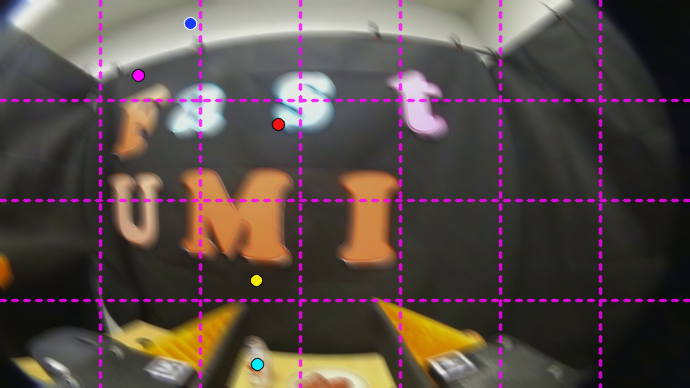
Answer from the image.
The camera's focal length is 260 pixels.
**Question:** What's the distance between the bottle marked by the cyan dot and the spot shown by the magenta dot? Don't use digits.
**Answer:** One hundred thirty-two centimetres.

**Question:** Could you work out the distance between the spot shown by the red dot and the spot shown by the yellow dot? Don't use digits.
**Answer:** Fifty-seven centimetres.

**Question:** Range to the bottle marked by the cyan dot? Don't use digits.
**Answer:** Forty-three centimetres.

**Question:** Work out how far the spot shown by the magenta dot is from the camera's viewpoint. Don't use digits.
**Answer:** Seventy centimetres.

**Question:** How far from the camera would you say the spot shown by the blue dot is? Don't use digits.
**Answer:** Seventy-nine centimetres.

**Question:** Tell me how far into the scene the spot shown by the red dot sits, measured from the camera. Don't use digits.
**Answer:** Seventy-five centimetres.

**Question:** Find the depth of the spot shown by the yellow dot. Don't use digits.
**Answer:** Seventy centimetres.

